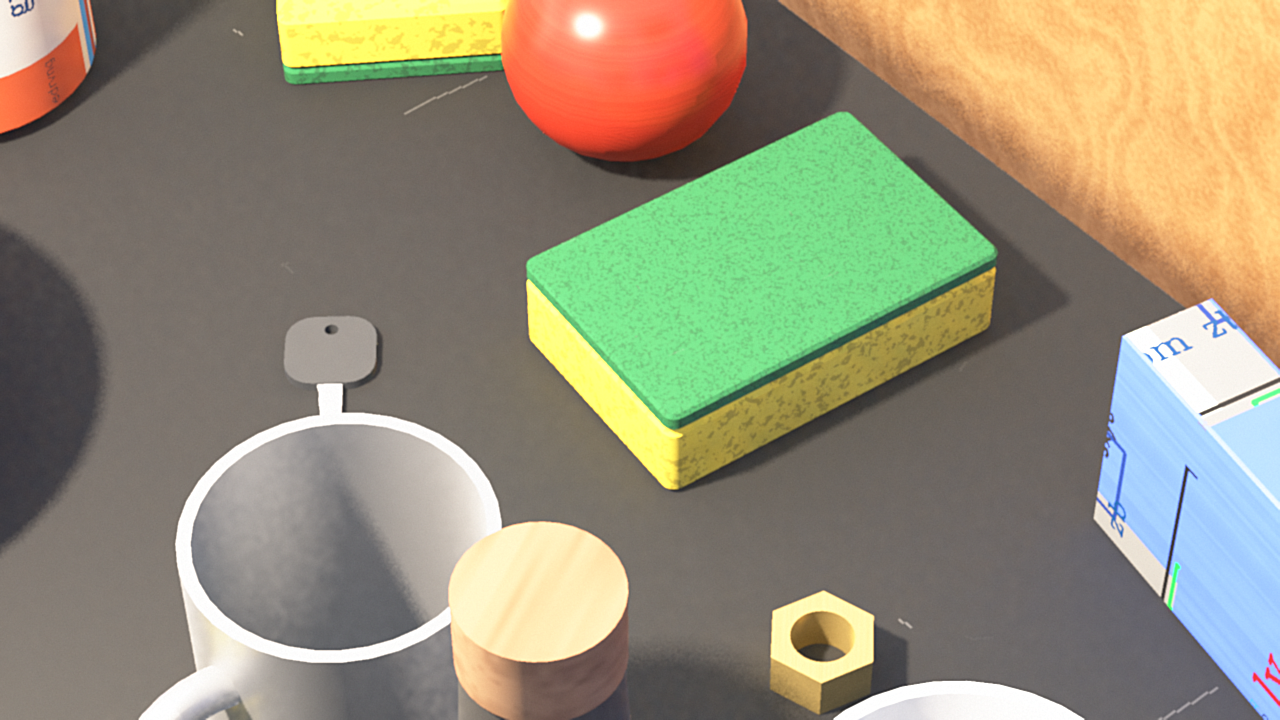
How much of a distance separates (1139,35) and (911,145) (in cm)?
37.6

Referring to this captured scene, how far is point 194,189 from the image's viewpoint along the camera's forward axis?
0.917m

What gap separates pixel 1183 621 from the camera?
2.628 feet

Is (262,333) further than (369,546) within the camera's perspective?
Yes

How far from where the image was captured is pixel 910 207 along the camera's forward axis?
34.08 inches

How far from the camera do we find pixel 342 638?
75.5 cm

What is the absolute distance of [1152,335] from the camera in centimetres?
77.4

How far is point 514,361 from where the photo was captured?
2.849 ft

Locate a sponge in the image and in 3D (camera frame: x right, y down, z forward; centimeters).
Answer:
(759,297), at (3.3, -1.7, 84.2)

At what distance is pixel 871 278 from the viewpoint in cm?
84.6

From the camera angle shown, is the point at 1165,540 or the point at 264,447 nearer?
the point at 264,447

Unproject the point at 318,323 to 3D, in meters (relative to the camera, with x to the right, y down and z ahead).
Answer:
(-0.091, -0.010, 0.875)

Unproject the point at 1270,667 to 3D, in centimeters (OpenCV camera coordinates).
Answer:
(15.7, 7.7, 76.8)

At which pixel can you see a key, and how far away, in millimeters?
(330, 357), 866 millimeters

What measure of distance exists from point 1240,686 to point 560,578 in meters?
0.320

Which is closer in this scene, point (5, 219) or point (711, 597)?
point (711, 597)

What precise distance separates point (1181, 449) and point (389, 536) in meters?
0.200

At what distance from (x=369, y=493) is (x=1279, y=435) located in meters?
0.222

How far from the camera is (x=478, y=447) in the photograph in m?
0.846
